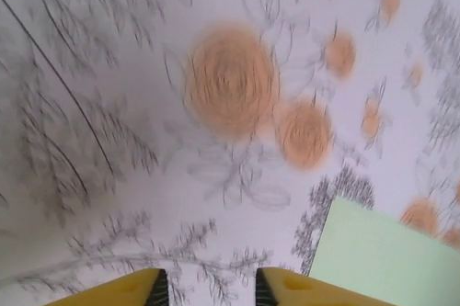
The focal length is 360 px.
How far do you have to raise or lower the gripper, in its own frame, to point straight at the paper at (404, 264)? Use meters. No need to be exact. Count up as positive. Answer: -0.07
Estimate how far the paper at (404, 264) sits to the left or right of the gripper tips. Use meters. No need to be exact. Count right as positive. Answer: 0.11
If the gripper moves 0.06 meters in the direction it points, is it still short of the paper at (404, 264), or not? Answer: Yep
